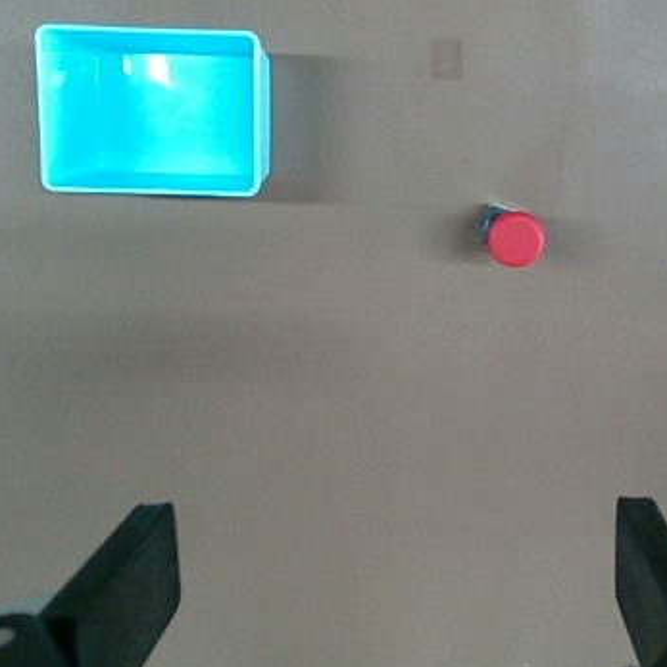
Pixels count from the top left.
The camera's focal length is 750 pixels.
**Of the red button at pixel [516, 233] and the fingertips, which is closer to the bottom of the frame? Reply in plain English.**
The fingertips are nearer the bottom of the frame than the red button at pixel [516, 233].

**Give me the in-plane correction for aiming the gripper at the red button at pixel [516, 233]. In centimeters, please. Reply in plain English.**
You point straight at the red button at pixel [516, 233] after moving 5.6 cm to the right and 3.4 cm up.

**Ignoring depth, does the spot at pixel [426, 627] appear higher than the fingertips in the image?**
No.

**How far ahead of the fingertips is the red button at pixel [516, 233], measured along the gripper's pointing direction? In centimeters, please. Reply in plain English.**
Ignoring sideways offset, the red button at pixel [516, 233] is ahead of the fingertips along the approach axis by 34.8 cm.

